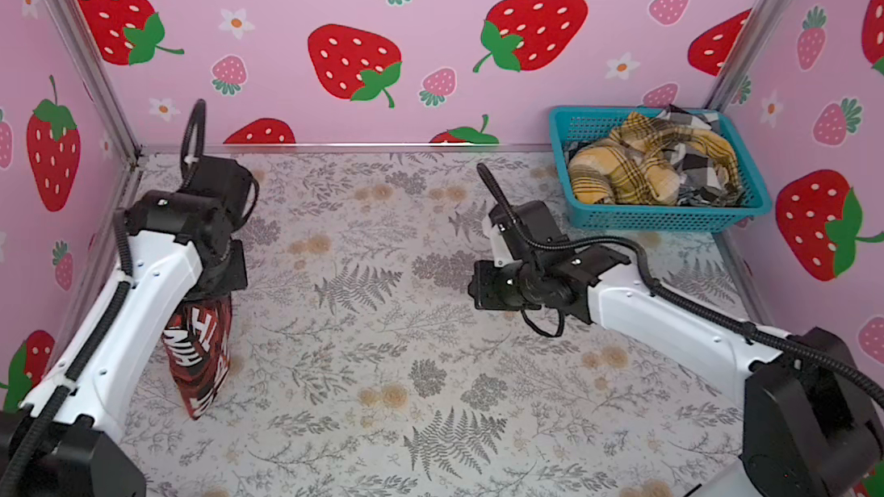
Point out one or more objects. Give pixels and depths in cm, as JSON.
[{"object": "yellow plaid shirt", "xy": [643, 163], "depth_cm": 107.6}, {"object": "teal plastic basket", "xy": [620, 164], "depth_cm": 106.1}]
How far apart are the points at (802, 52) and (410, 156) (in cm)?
69.3
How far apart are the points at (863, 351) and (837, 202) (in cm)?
21.4
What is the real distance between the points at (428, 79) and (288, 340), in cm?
56.0
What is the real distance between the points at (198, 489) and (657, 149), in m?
0.95
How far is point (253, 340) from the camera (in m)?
0.96
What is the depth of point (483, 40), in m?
1.08
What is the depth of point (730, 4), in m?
1.03
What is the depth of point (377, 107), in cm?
118.1
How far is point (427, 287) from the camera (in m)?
1.02
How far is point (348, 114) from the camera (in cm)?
120.2
